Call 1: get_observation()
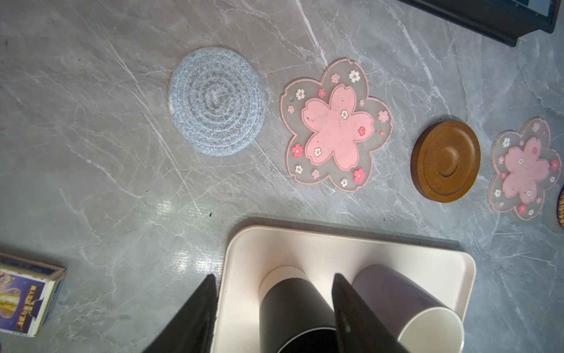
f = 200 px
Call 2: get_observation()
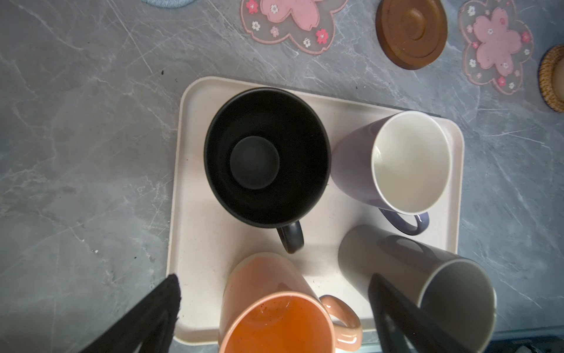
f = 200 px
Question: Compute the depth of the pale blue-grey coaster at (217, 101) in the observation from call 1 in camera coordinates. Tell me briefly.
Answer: 218 millimetres or so.

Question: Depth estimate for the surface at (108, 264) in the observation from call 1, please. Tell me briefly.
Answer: Close to 220 millimetres.

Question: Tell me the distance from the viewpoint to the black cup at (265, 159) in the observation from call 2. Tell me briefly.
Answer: Around 225 millimetres.

